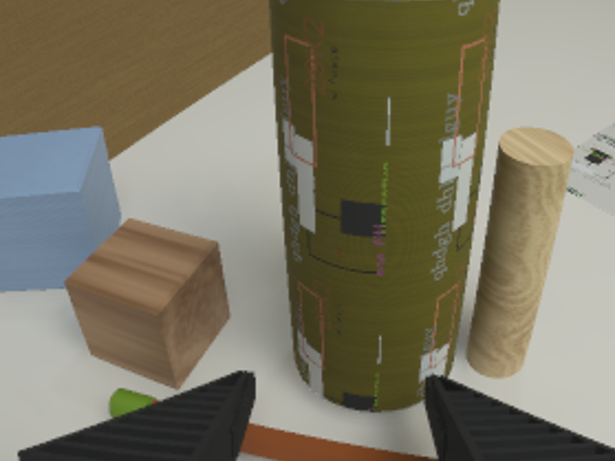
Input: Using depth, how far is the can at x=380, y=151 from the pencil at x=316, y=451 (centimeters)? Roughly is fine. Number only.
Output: 9
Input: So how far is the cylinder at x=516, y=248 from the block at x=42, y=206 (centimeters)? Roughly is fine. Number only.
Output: 16
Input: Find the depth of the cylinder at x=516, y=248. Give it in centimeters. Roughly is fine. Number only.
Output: 17
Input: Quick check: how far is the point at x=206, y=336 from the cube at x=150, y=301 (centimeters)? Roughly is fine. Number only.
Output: 3
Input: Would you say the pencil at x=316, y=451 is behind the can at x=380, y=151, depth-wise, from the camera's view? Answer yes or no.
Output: yes
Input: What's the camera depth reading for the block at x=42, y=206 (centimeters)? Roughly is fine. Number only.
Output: 22
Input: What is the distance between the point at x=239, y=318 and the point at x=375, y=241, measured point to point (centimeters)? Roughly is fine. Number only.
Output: 10
